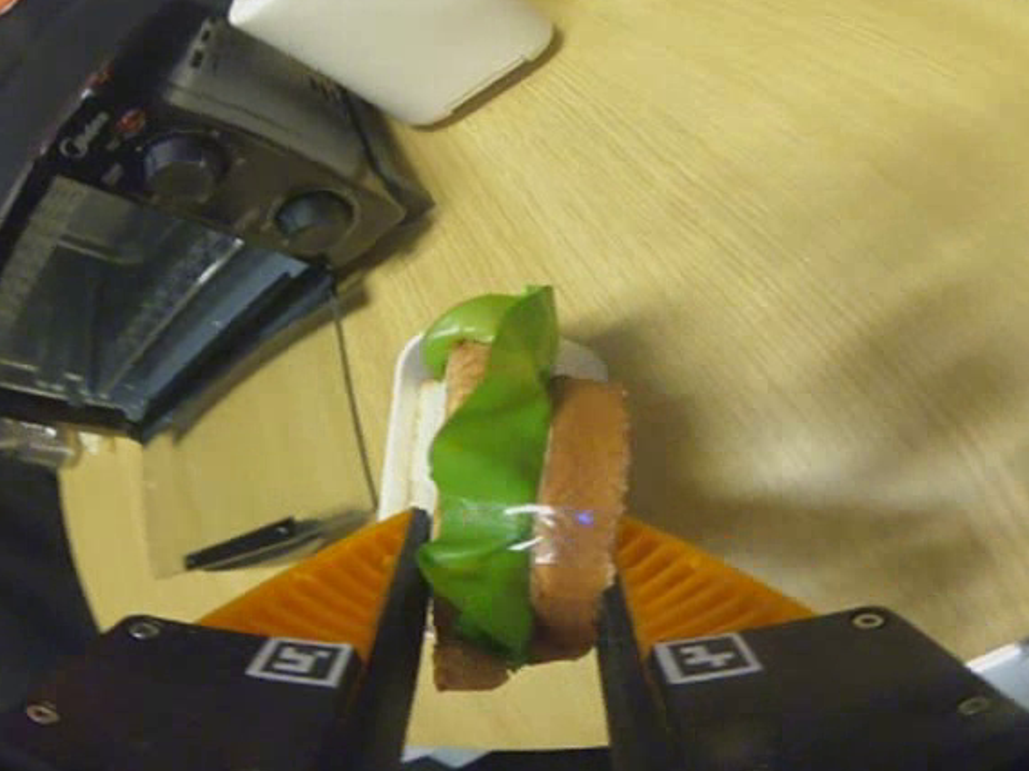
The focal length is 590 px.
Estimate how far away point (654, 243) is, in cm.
24.6
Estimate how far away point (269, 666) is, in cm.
6.5
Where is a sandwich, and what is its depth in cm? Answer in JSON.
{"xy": [512, 594], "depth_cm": 10.3}
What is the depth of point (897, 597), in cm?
15.1
